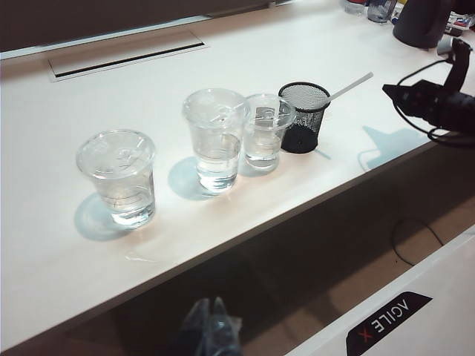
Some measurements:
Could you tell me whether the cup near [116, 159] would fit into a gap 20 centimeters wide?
Yep
